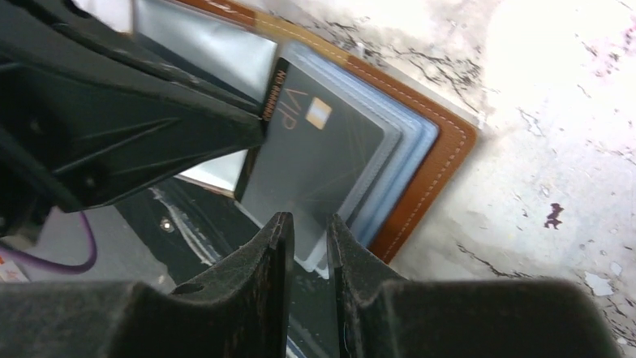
[request] What is the forward (approach-axis) distance from the jaw tips to the brown card holder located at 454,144, in m?
[reply] approximately 0.006 meters
[request] How far ahead of the fingertips is the wallet located at 265,31, measured along the gripper's pointing direction, in m?
[reply] approximately 0.056 meters
[request] So is the brown card holder left of the fingers, or right of them?
[reply] right
[request] The wallet located at 265,31, left of the hand or right of it?
[reply] left
